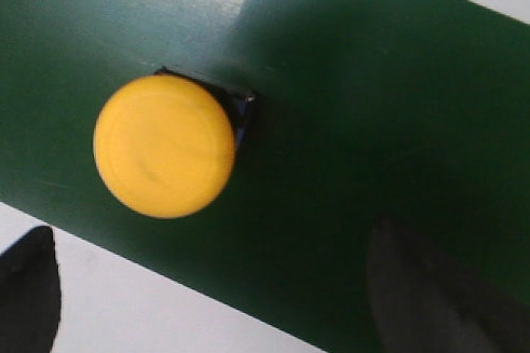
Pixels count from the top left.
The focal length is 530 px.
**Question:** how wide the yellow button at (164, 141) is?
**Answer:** I'd say 38 mm.

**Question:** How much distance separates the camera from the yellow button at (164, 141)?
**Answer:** The yellow button at (164, 141) sits about 140 mm away.

